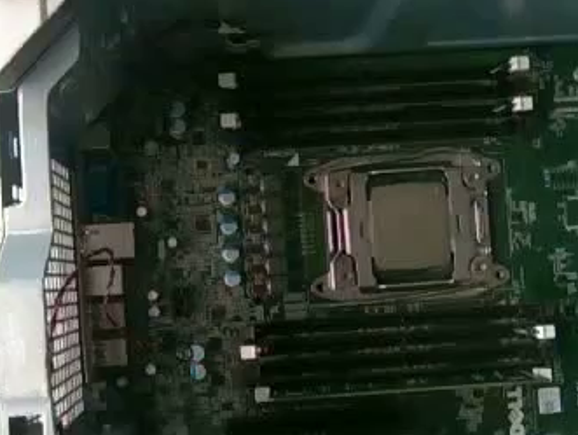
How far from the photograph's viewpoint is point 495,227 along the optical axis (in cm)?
36.9

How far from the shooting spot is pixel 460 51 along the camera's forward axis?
373 mm

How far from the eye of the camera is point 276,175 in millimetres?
361

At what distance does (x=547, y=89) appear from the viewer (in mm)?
378

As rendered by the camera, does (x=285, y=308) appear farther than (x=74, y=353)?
Yes

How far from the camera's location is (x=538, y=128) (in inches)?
14.79

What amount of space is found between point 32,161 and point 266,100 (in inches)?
6.57

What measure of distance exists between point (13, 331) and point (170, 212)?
0.16 metres

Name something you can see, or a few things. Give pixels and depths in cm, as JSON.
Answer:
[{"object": "CPU socket", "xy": [407, 226], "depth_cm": 35.8}]

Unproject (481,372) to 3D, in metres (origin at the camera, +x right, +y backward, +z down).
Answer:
(0.099, -0.360, 0.080)

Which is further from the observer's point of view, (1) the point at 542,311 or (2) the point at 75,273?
(1) the point at 542,311

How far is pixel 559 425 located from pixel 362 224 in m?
0.15

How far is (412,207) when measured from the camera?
35.9 cm

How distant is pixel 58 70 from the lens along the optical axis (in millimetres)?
222

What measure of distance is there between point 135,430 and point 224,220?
112 mm

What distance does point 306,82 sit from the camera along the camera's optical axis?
0.37m

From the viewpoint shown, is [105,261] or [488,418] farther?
[488,418]

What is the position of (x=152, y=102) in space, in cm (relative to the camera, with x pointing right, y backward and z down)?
(-7.1, -35.9, -6.0)
